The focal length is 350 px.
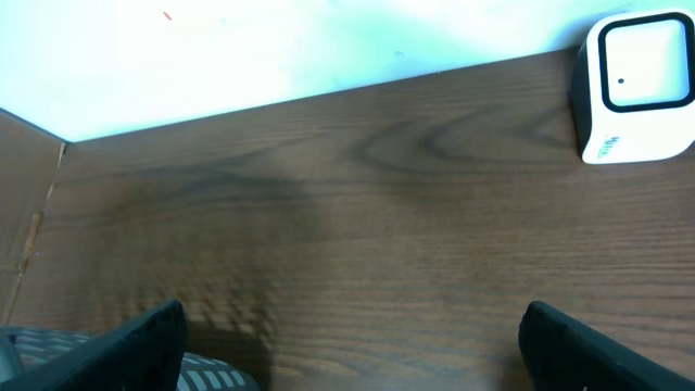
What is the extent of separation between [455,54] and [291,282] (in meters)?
0.339

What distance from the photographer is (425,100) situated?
0.447m

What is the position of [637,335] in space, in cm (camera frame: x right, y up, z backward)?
(25.4, -12.3, -30.8)

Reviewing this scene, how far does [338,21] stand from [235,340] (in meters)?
0.375

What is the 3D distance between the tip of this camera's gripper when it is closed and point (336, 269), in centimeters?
30.9

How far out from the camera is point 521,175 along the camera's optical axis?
0.383 meters

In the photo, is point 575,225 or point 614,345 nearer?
point 614,345

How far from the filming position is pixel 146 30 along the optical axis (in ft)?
1.283

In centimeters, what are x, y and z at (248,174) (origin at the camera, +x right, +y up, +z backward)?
(-13.8, 3.0, -47.9)

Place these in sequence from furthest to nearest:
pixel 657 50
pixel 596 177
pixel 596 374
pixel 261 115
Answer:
1. pixel 261 115
2. pixel 596 177
3. pixel 657 50
4. pixel 596 374

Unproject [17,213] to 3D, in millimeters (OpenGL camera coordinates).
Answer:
(-502, -26, -528)

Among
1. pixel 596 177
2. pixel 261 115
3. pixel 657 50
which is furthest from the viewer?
pixel 261 115

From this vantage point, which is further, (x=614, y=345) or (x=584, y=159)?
(x=584, y=159)

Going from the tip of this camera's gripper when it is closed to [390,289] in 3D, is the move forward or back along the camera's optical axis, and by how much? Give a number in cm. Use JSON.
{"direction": "forward", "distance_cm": 28.1}

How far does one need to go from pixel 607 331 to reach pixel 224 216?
43.5 centimetres

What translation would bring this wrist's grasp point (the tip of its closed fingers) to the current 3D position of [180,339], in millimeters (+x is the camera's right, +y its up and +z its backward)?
(-48, -8, -6)

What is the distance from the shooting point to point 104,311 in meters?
0.462

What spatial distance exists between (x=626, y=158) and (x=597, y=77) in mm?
95

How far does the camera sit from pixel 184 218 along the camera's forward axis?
0.481 m

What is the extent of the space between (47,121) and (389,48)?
0.536 meters

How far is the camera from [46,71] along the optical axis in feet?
1.467

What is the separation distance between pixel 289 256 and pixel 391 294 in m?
0.129

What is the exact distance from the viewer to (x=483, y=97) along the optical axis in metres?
0.427

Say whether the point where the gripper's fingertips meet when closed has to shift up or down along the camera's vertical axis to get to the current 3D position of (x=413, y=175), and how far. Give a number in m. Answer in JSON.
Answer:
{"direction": "up", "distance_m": 0.058}

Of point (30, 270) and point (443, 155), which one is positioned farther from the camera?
point (30, 270)

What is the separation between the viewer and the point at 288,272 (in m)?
0.414

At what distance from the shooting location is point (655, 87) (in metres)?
0.310
